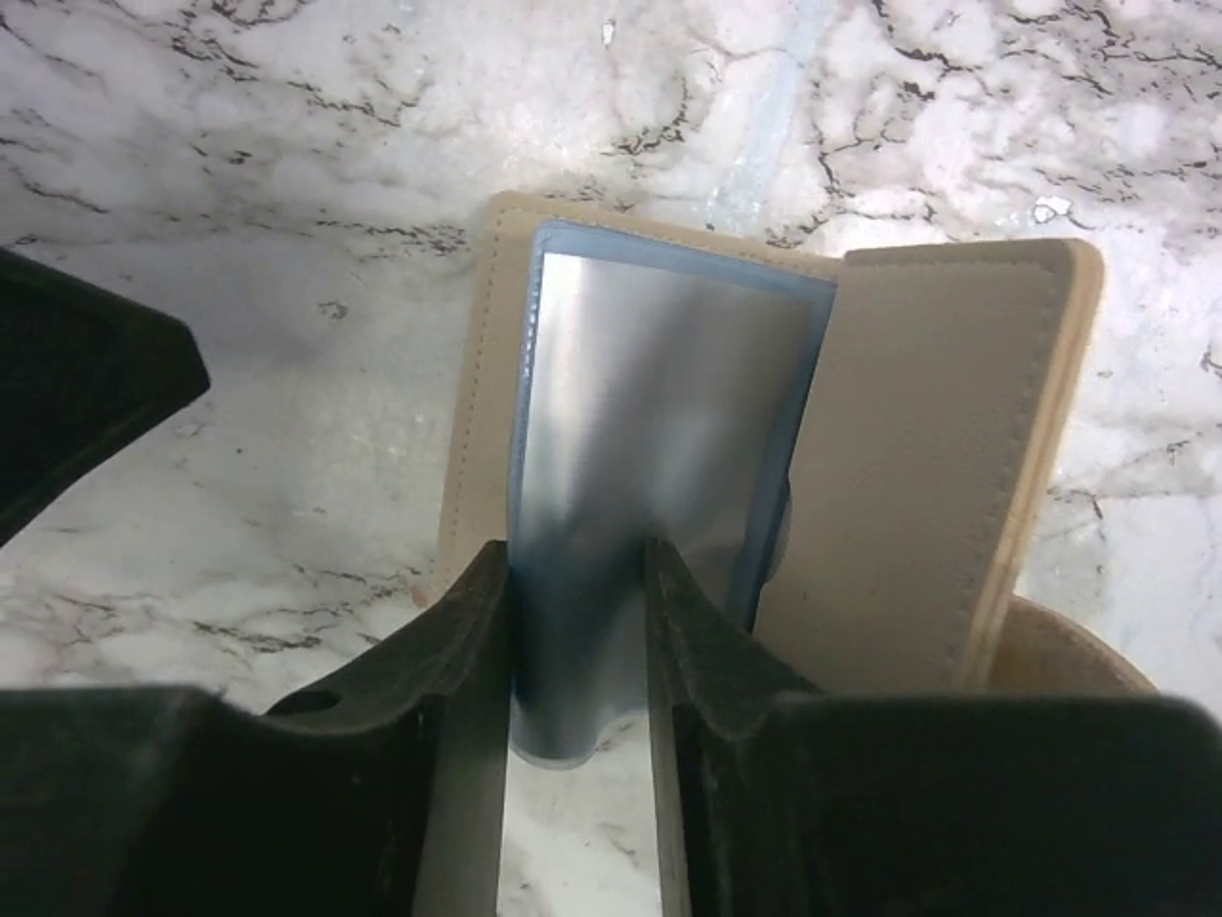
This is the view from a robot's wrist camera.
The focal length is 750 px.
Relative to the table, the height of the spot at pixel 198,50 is 0cm.
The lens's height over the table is 16cm.
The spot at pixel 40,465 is 7cm above the table.
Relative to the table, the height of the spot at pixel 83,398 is 6cm.
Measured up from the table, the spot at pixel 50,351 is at 7cm.
